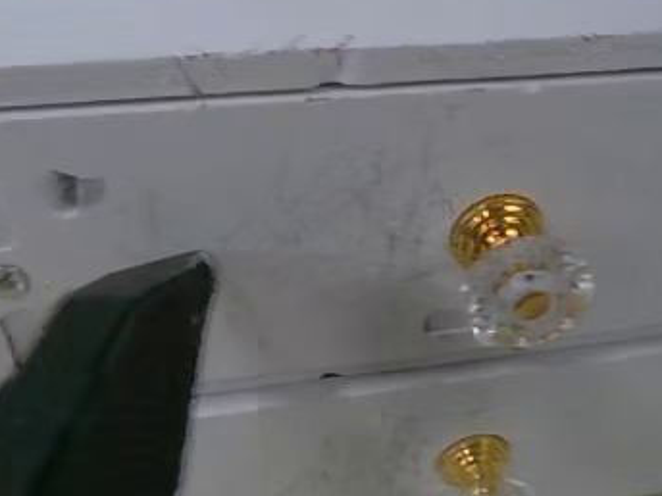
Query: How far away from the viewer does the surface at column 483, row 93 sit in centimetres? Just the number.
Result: 9.0
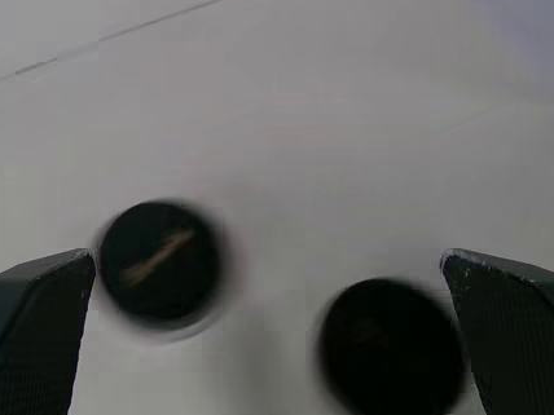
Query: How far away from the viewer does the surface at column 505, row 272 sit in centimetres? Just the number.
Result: 8.4
